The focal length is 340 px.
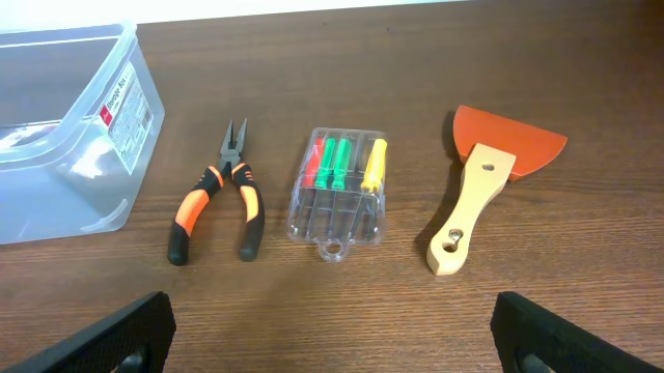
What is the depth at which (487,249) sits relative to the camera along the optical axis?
0.24 meters

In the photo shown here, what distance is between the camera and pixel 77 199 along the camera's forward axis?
0.24 metres

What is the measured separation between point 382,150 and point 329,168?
0.05 metres

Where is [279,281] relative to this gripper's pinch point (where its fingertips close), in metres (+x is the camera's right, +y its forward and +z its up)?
(-0.034, 0.141, -0.033)

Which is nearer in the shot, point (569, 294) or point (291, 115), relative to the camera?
point (569, 294)

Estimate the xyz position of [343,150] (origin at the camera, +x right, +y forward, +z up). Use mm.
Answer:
(13, 303, 31)

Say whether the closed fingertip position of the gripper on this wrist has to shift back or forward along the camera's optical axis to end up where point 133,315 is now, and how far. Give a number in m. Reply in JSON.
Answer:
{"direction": "back", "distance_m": 0.017}

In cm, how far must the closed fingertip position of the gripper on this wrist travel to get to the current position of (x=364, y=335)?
13.0

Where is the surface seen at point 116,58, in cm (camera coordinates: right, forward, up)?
(-16.4, 25.8, 9.8)

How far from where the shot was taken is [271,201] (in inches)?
11.19

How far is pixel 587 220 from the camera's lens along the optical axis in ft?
0.85

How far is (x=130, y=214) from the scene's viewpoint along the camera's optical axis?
28.1 centimetres

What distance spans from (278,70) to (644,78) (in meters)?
0.43

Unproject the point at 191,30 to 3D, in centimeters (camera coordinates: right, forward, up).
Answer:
(-21.4, 52.1, 24.1)

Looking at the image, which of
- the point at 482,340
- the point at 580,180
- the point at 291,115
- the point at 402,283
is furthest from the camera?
the point at 291,115

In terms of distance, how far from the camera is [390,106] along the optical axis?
1.201ft

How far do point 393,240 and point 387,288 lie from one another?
0.04 m

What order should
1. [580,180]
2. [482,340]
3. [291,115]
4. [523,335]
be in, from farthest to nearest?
[291,115], [580,180], [482,340], [523,335]

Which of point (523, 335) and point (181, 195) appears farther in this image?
point (181, 195)

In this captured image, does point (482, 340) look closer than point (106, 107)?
Yes

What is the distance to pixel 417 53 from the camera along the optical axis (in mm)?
442

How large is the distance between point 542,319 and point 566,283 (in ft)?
0.64

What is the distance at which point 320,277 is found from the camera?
23.6cm

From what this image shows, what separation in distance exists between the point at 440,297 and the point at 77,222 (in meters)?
0.27

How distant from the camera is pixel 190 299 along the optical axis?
0.752ft

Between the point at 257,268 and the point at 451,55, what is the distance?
1.198 feet

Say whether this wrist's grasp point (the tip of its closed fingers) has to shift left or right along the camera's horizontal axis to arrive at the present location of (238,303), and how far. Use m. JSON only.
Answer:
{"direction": "left", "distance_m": 0.061}
